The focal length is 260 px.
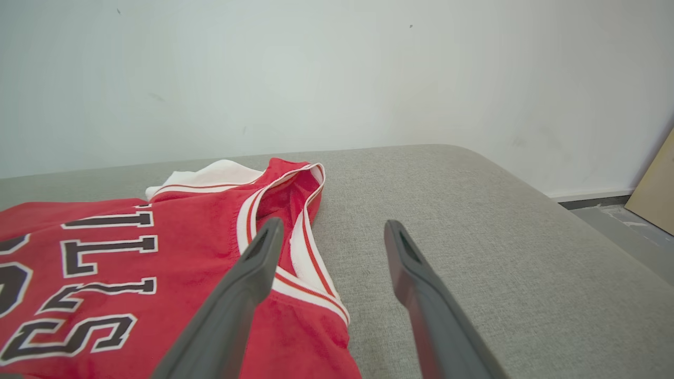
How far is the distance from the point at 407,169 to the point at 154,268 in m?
0.315

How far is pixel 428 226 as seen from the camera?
257 mm

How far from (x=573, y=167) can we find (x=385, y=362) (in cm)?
91.6

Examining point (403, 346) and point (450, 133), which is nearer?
point (403, 346)

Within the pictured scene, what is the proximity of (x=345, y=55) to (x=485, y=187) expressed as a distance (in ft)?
1.318

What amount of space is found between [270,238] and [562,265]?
0.849 feet

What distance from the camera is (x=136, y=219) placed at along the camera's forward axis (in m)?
0.187

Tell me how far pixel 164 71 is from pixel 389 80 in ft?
1.558

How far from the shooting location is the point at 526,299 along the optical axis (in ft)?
0.630

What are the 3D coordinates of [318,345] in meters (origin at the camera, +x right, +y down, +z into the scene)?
(-0.010, 0.076, 0.144)

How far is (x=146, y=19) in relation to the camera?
46.8 centimetres

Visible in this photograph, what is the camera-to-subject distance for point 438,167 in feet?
1.246

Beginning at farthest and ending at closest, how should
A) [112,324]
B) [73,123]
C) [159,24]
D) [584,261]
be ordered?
[73,123]
[159,24]
[584,261]
[112,324]

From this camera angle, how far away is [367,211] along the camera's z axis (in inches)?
10.87

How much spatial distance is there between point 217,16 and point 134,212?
48.0cm

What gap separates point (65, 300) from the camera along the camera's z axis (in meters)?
0.153

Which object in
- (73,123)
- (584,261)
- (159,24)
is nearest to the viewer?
(584,261)

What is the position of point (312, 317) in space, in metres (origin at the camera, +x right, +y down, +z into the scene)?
(-0.015, 0.063, 0.152)

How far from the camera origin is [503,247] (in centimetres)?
23.7

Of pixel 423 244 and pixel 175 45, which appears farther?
pixel 175 45

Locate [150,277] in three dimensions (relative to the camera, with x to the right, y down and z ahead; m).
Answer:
(-0.134, 0.048, 0.182)

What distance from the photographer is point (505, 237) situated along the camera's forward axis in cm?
24.7
